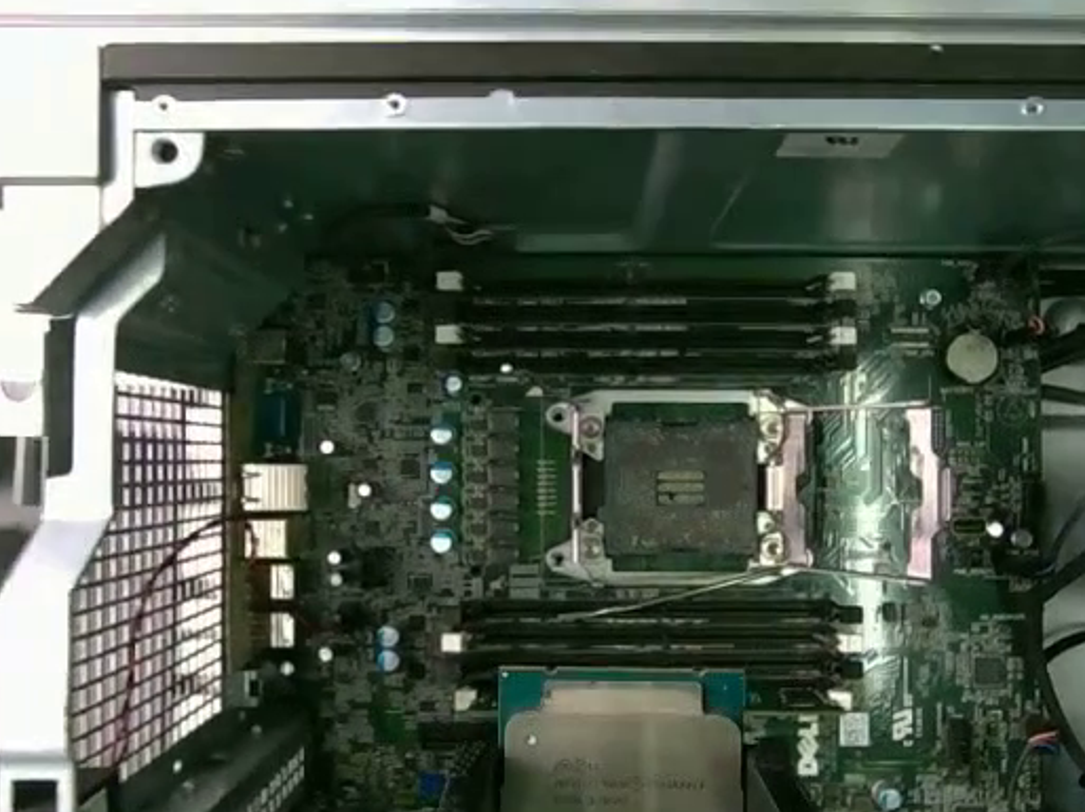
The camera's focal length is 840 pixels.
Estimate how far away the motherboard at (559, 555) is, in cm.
32.2
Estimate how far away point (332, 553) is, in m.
0.314
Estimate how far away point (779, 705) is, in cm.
31.6
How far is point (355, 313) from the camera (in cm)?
32.8
